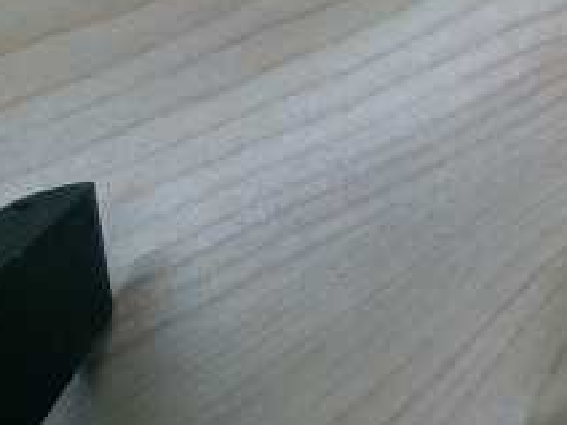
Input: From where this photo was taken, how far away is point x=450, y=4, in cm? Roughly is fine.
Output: 14 centimeters
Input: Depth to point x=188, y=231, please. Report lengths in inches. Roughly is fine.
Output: 5 inches
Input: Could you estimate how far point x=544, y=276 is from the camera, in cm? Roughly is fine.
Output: 11 centimeters
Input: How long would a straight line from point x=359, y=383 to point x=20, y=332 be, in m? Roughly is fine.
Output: 0.06 meters
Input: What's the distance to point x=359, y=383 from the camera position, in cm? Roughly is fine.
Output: 11 centimeters
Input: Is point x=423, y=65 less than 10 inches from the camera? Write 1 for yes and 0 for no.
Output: 1
